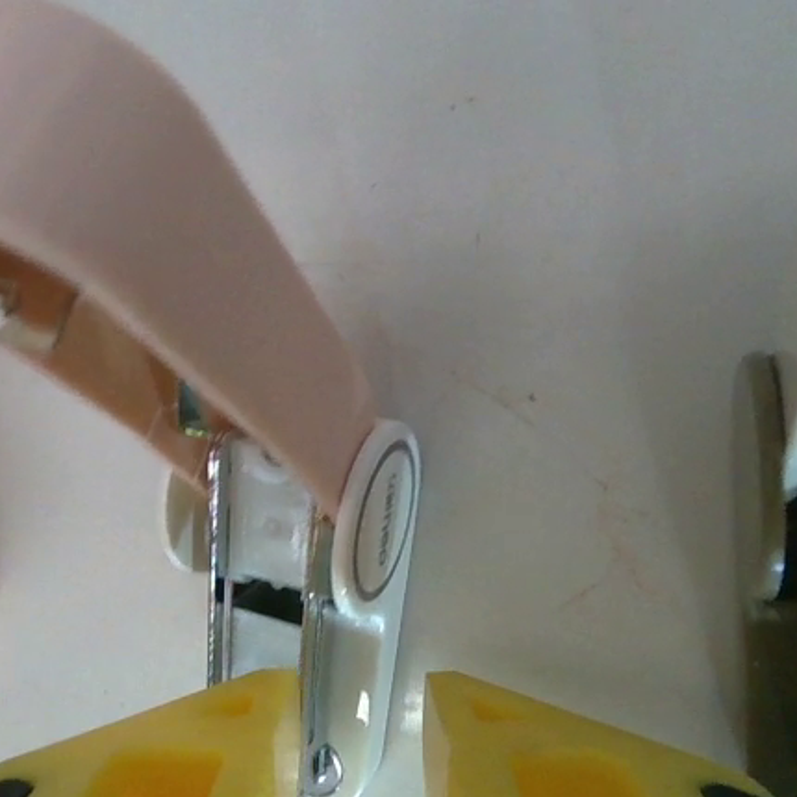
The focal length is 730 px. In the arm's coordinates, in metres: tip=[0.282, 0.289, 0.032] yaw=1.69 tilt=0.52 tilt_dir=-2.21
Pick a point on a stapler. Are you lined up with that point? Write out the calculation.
Stapler: at (32, 171)
Where the gripper would land: (389, 674)
Gap right in the image: about -0.001 m
Gap up in the image: about 0.056 m
Image right, in the arm's axes = (cos(yaw), sin(yaw)) = (cos(1.69), sin(1.69)) = (-0.119, 0.993)
Image up, in the arm's axes = (-sin(yaw), cos(yaw)) = (-0.993, -0.119)
Move = gap right * image right + gap up * image up = -0.001 * (-0.119, 0.993) + 0.056 * (-0.993, -0.119) = (-0.055, -0.008) m
Goal = tip + move = (0.282, 0.289) + (-0.055, -0.008) = (0.227, 0.281) m
Distance to move = sqrt((-0.055)^2 + (-0.008)^2) = 0.056 m
Lined up (within 0.02 m)? 0.056 >= 0.02, so no
